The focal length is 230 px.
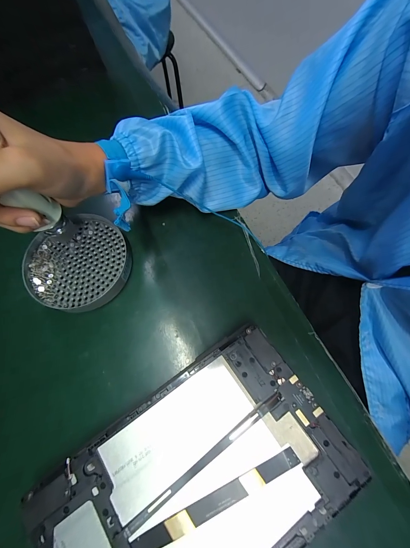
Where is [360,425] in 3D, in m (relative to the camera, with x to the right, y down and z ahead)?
(0.146, 0.142, 0.210)

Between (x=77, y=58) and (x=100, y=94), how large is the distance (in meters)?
0.05

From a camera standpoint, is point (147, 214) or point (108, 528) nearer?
point (108, 528)

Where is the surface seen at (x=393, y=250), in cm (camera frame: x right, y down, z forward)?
(19.7, -2.3, 24.2)

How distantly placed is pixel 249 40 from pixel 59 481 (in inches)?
73.01

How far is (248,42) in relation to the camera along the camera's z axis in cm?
132.2

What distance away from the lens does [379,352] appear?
32.5cm

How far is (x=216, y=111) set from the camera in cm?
24.3

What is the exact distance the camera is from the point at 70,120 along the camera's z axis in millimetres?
418

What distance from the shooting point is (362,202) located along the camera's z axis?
32.0 cm

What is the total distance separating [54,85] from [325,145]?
0.41 m

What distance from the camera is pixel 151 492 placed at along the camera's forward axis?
178 mm

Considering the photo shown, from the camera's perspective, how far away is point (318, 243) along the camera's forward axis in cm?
41.4

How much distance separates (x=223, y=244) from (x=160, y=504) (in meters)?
0.25

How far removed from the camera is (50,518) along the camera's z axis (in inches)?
6.74

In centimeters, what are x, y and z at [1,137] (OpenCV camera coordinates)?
(-13.6, -9.0, 16.0)

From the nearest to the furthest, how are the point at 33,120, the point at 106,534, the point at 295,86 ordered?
the point at 106,534 → the point at 295,86 → the point at 33,120

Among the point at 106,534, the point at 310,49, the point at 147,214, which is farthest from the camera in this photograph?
the point at 310,49

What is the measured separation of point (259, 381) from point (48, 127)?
0.52 metres

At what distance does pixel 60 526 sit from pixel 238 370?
182 millimetres

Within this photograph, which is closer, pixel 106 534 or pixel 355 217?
pixel 106 534

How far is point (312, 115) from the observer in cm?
23.1

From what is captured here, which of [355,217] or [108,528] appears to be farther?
[355,217]
